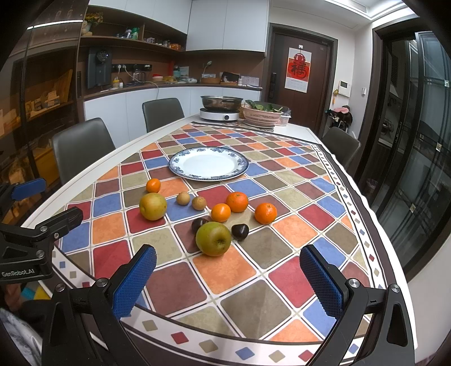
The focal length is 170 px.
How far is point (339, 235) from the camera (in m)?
0.291
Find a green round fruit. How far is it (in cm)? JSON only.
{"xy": [152, 203], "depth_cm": 26.5}
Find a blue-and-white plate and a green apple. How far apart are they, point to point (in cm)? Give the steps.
Blue-and-white plate: at (205, 163), depth: about 48.1 cm
Green apple: at (213, 238), depth: about 22.1 cm
Gap in the image plane: about 15.0 cm
Depth gap = 48.1 - 22.1 = 26.0 cm
Total distance = sqrt(gap in the image plane^2 + depth gap^2) = sqrt(15.0^2 + 26.0^2) = 30.0 cm
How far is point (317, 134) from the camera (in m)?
2.220
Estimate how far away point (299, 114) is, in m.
2.231
